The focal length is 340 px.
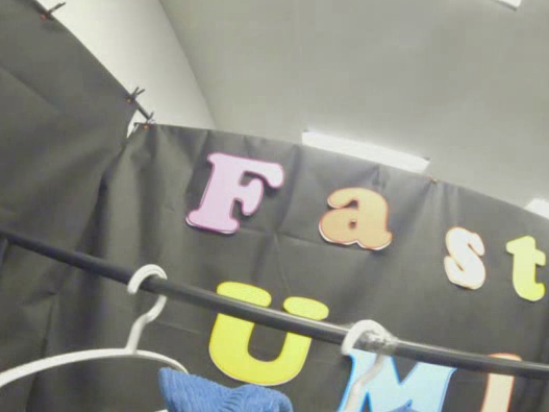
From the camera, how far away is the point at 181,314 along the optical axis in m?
0.82

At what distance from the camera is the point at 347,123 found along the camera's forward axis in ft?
8.13

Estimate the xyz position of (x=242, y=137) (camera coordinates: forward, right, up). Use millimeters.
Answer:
(1210, -112, 292)

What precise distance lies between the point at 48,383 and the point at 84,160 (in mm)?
844

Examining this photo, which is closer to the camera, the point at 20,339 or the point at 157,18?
the point at 20,339

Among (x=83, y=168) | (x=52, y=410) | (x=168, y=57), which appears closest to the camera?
(x=52, y=410)

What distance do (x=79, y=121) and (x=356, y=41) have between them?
1629mm

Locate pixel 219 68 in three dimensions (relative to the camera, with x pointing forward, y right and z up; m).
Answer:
(2.243, -0.356, 1.167)

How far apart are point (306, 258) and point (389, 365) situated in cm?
43.1

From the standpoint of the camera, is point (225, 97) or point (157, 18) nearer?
point (157, 18)

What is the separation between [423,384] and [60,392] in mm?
1026

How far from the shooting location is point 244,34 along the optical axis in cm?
191.9

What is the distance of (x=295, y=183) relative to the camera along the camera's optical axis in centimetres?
112.5

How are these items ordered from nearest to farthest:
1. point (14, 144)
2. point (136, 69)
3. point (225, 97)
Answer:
point (14, 144) < point (136, 69) < point (225, 97)

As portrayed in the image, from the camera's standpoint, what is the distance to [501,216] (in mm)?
1088

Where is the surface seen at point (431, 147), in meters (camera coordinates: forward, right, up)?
(2.393, 1.247, 0.561)

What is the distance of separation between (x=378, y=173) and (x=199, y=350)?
901 millimetres

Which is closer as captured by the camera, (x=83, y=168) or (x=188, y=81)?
(x=83, y=168)

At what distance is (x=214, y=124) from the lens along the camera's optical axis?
282.5 centimetres

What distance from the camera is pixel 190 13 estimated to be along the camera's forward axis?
178.4cm

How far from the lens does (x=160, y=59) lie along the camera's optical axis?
1.76 m

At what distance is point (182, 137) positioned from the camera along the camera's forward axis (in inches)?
46.22

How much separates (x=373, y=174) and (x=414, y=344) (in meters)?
0.99
